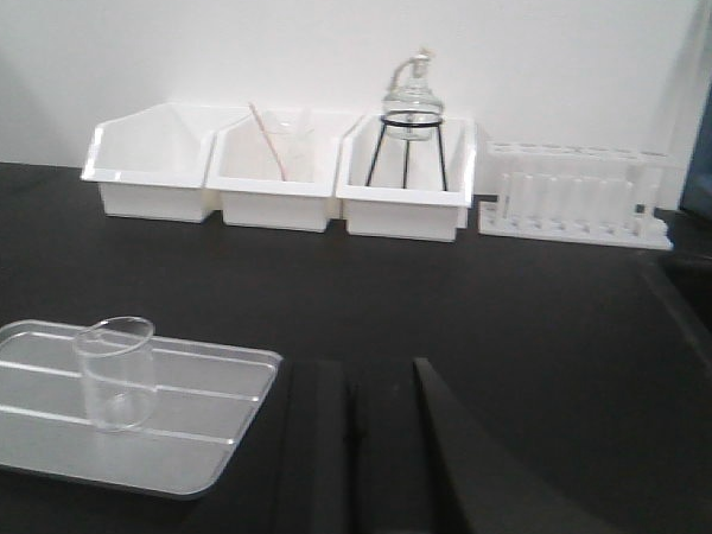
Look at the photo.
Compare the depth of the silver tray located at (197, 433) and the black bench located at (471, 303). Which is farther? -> the black bench
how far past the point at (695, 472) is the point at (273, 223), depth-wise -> 354 mm
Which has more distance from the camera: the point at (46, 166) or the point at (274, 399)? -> the point at (46, 166)
